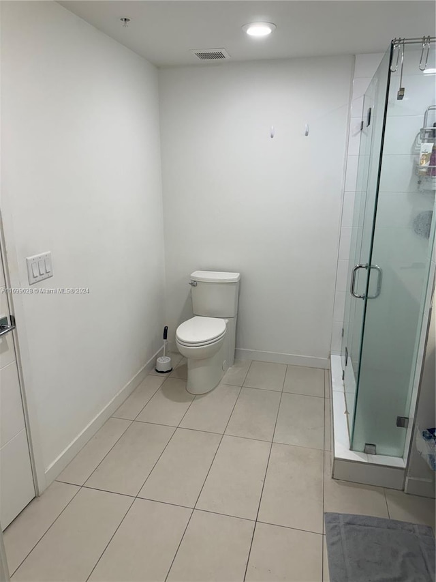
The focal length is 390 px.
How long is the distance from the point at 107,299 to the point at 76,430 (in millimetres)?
782

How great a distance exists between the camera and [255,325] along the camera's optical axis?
3.33 metres

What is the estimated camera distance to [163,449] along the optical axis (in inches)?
90.5

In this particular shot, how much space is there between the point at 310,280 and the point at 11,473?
2303 mm

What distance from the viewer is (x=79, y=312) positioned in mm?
2191

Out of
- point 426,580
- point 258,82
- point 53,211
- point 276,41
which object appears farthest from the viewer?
point 258,82

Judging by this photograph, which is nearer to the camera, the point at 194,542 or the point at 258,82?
the point at 194,542

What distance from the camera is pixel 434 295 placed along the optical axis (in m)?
1.73

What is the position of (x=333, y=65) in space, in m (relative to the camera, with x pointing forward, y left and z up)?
(2.66, -0.78, 1.52)

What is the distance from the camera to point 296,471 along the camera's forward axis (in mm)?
2125

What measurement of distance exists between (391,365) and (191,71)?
2419 millimetres

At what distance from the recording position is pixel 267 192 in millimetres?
2998

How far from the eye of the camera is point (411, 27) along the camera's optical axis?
206 centimetres

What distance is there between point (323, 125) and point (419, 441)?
6.89 feet

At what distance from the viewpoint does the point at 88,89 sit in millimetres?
2121

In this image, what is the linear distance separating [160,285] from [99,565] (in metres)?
2.06

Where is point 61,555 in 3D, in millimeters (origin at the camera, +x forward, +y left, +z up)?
(1659, 657, -1108)

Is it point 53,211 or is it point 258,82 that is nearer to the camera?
point 53,211

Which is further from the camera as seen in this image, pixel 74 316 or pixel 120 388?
pixel 120 388

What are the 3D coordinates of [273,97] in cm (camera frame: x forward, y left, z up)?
(281, -40, 137)

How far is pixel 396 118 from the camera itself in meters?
1.77

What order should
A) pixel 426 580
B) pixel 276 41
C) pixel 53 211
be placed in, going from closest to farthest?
pixel 426 580
pixel 53 211
pixel 276 41

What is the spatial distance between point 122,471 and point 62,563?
0.54 meters
